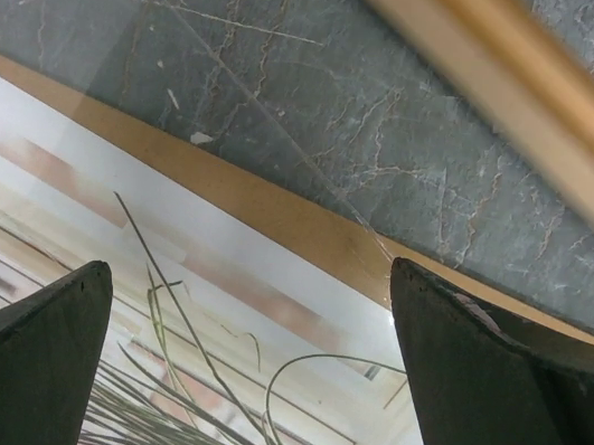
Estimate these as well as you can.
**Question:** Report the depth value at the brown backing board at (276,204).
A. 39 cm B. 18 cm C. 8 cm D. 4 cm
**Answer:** B

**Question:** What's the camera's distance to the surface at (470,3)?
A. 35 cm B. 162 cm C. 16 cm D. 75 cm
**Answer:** C

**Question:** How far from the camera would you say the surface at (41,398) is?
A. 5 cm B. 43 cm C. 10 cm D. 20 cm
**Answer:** C

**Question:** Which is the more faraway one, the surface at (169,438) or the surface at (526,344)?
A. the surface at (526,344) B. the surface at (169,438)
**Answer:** B

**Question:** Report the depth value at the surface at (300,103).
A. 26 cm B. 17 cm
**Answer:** B

